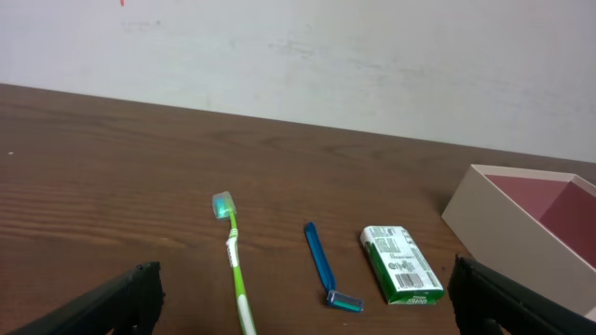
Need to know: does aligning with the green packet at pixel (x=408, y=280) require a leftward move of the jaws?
Nope.
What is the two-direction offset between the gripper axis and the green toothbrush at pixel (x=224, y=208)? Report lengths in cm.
Move 8.6 cm left and 12.1 cm down.
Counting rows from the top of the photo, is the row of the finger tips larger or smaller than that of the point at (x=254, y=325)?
The row number is smaller for the finger tips.
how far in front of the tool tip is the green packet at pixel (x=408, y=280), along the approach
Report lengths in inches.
5.6 in or so.
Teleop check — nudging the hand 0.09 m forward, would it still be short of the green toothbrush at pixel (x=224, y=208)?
Yep.
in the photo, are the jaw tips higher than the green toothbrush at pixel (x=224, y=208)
Nope.
